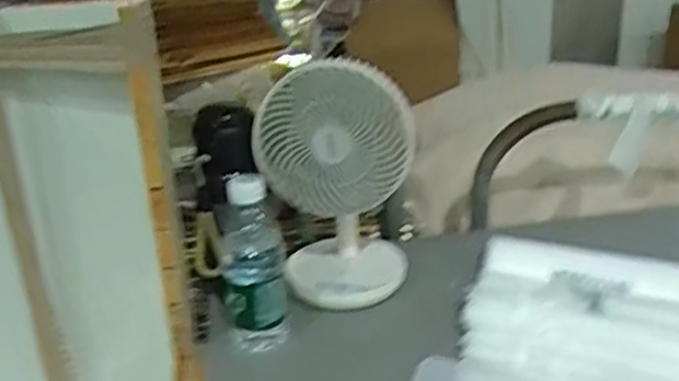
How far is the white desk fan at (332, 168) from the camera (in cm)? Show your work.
Edge pixels: (332, 58), (332, 310)
True size ≈ 27.2 cm
Size in pixels = 310 - 58 = 252 px
Focal length ≈ 720 px
Distance = focal length · true size / size in pixels = 720 · 27.2 / 252 = 77.7 cm
